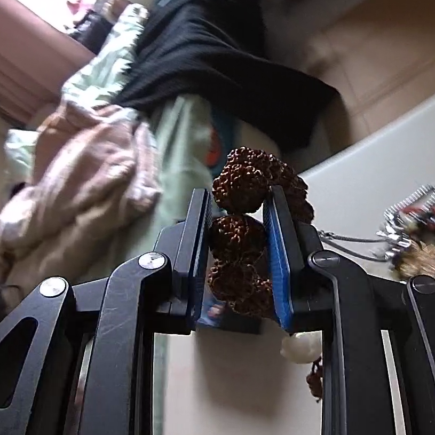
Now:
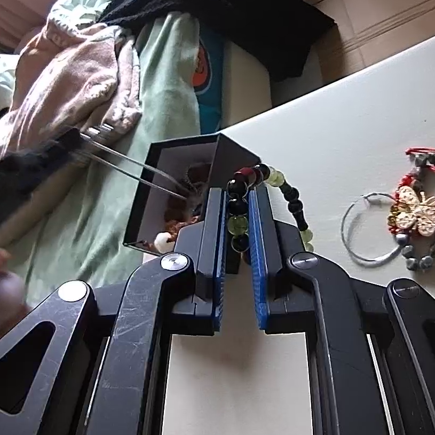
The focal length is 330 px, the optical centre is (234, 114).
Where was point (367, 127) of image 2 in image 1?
[368, 195]
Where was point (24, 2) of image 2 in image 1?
[36, 79]
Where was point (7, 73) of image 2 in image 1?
[23, 149]
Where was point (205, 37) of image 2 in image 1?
[216, 117]
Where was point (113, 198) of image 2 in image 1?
hidden
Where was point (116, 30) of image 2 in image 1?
[131, 113]
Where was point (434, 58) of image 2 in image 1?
[423, 126]
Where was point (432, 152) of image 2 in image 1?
[429, 211]
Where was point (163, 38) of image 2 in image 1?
[176, 121]
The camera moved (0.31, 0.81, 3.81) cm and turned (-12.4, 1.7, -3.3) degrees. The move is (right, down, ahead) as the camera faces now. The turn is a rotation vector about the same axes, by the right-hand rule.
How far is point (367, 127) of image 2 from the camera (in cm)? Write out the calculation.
Match in image 1: (368, 195)
Lens distortion: too large to triangulate
Depth ≈ 24.8 cm
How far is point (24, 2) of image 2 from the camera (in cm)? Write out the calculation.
Match in image 1: (36, 79)
Lens distortion: too large to triangulate
Depth ≈ 164.9 cm
